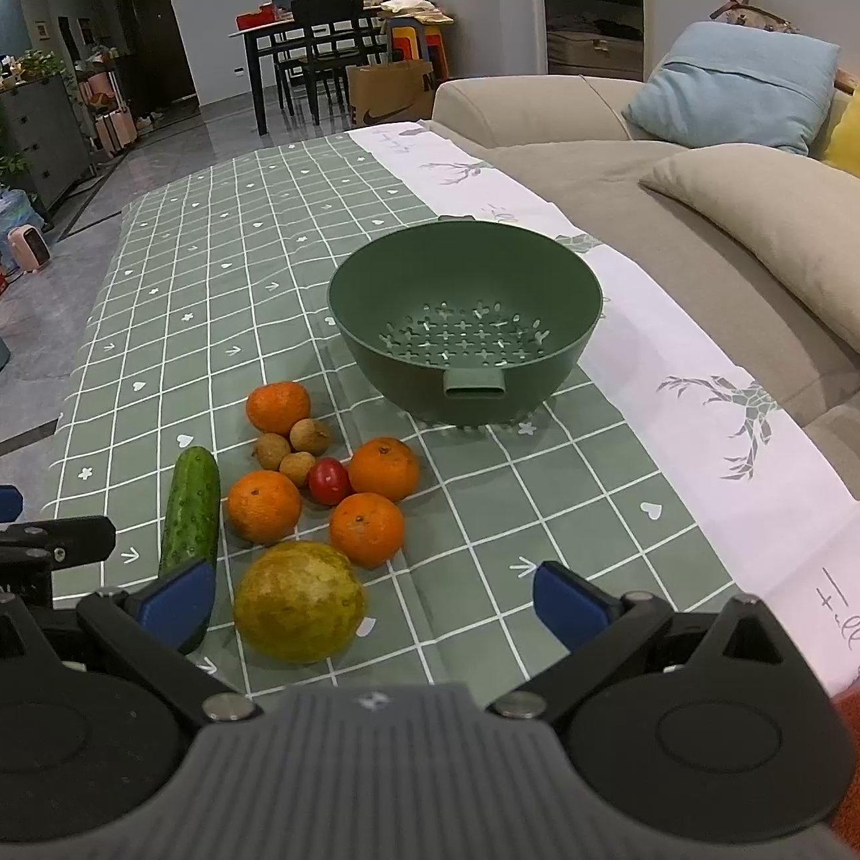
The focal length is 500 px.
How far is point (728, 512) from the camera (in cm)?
27.3
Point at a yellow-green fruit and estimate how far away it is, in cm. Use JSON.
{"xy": [300, 599], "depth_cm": 22.2}
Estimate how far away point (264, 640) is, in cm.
22.5
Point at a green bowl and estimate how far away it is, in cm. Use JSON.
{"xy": [466, 321], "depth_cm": 42.8}
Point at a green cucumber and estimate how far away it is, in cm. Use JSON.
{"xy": [193, 509], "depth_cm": 29.4}
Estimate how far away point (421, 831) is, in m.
0.036
